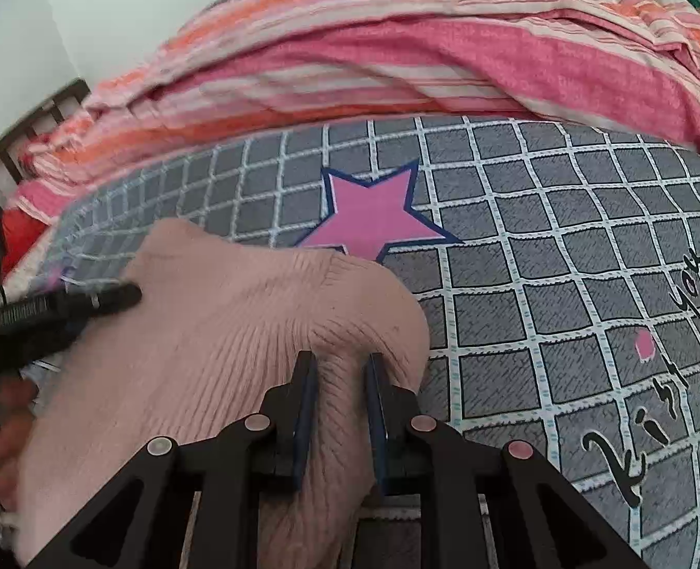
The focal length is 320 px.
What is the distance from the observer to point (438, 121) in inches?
9.72

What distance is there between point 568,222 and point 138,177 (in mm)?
473

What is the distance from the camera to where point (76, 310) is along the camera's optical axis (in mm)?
139

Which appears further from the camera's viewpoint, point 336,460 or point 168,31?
point 168,31

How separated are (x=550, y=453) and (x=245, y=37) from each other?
17.36 inches

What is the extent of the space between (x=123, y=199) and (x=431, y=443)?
0.46 meters

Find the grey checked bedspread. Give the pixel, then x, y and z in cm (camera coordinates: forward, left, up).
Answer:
[567,260], at (16.8, -13.7, 1.4)

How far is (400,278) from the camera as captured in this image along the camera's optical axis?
194mm

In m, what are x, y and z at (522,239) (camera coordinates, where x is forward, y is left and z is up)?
(0.186, -0.112, 0.029)

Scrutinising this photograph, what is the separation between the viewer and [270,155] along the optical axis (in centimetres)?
28.4

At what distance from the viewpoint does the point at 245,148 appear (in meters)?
0.30

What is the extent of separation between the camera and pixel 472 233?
201 mm

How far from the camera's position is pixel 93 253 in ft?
1.03

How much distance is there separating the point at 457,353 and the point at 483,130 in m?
0.19

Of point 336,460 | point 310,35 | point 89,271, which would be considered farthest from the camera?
point 89,271

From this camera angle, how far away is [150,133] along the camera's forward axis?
39.1cm

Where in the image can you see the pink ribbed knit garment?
[231, 343]

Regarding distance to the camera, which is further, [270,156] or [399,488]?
[270,156]

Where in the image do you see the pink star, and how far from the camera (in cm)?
(370, 224), 23.1 cm

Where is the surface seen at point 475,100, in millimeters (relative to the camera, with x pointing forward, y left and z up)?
(254, -122, 175)
